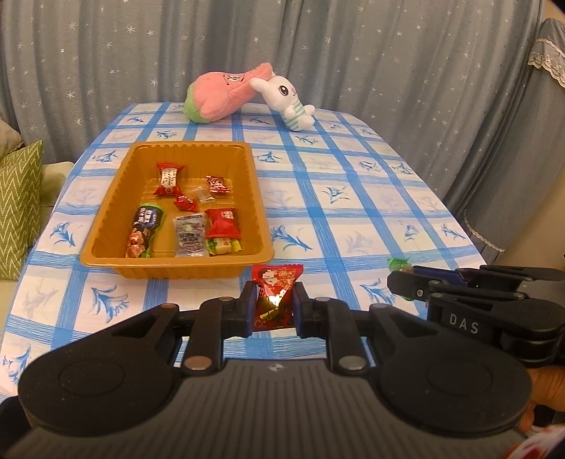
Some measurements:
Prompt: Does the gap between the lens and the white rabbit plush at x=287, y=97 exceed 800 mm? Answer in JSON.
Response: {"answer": false}

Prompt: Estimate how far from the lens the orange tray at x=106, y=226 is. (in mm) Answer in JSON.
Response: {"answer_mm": 277}

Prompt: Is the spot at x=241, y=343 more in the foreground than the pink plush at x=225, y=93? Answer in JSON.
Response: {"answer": true}

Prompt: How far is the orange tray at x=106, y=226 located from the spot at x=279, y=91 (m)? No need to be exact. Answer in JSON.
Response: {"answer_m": 0.50}

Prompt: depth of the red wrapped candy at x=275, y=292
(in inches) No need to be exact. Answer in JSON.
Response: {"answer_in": 6}

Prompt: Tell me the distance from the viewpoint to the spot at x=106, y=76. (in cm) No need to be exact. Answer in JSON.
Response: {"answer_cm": 67}

